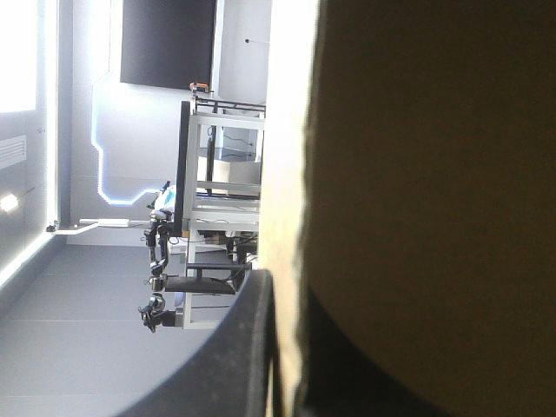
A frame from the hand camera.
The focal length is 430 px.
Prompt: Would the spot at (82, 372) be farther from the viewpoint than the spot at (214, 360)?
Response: Yep.

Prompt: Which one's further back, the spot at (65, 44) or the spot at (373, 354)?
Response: The spot at (65, 44).

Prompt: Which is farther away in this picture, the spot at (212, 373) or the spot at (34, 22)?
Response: The spot at (34, 22).

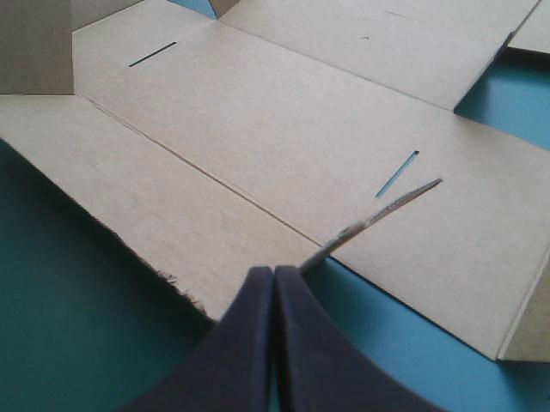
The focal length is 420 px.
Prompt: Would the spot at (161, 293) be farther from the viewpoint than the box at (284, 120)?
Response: Nope.

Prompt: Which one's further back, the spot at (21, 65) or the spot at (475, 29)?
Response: The spot at (475, 29).

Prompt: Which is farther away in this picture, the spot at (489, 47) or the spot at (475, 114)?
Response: The spot at (489, 47).

